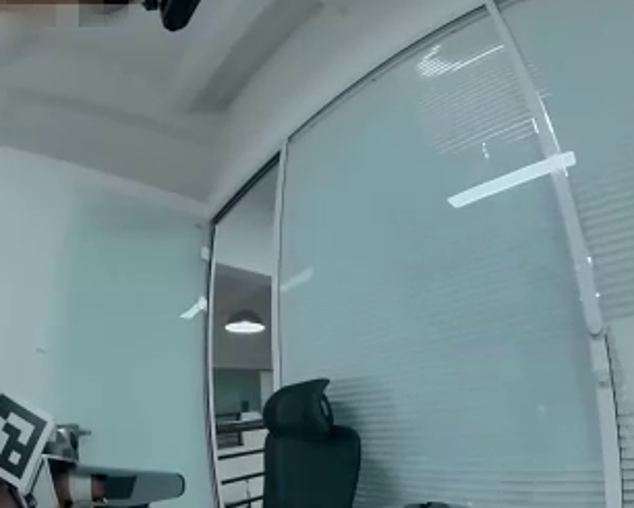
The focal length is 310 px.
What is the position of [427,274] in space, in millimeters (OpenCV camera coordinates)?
(287, 46, 799)

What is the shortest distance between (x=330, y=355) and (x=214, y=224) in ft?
5.558

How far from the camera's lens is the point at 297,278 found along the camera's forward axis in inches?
50.57

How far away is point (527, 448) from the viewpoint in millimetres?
449

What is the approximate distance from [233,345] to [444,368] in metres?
1.989

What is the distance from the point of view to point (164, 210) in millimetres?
2272

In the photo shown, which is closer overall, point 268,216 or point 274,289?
point 274,289

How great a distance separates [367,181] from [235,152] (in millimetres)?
1540

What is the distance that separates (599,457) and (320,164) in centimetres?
139.0

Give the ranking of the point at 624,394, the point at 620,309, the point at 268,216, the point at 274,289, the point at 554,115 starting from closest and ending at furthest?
1. the point at 624,394
2. the point at 620,309
3. the point at 554,115
4. the point at 274,289
5. the point at 268,216

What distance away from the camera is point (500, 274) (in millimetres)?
635

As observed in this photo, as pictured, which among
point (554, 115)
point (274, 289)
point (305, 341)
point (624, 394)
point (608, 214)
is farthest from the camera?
point (274, 289)

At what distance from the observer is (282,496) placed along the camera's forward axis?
799 millimetres

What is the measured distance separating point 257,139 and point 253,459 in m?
2.229

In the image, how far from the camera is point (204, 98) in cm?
278.6

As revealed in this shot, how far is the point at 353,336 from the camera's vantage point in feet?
3.131

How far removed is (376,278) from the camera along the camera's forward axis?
94.6 cm

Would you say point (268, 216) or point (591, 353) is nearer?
point (591, 353)

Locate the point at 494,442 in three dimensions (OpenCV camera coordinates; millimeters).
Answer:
(367, 400, 512)

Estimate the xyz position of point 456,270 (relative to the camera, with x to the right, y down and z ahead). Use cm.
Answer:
(34.0, 2.9, 73.0)

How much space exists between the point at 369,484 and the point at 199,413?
142.2 cm

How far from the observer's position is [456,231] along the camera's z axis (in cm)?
76.8

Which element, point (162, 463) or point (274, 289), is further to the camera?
point (162, 463)
